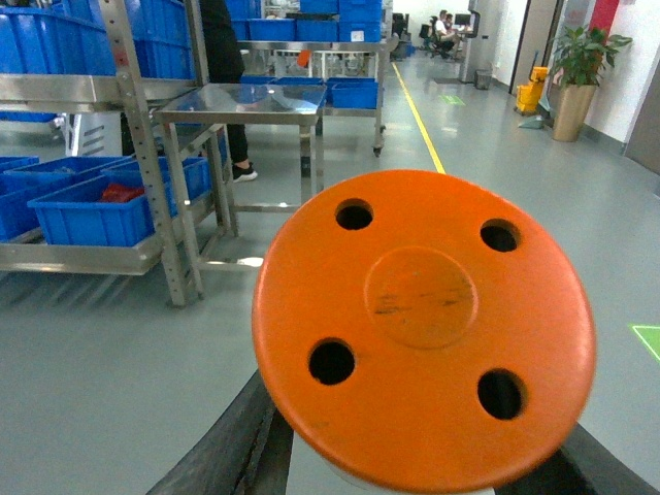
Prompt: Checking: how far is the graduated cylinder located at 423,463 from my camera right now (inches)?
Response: Not found.

